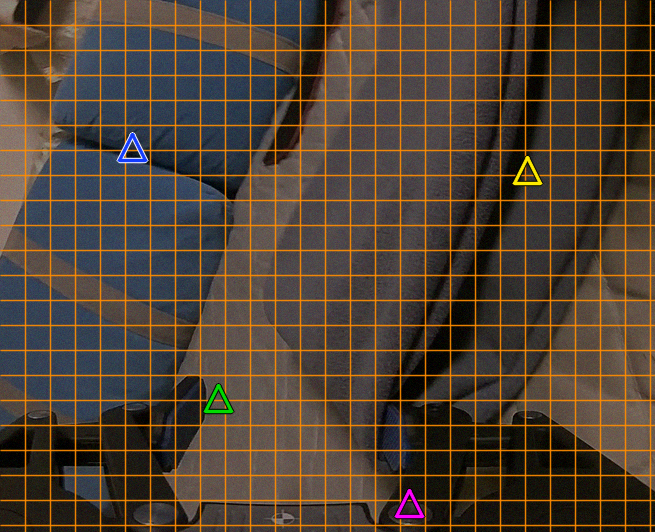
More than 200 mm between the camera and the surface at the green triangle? yes
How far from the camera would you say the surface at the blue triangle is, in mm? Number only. 524
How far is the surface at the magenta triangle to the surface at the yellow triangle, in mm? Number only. 123
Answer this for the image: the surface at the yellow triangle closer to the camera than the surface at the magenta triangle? no
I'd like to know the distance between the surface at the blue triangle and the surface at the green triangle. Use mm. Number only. 349
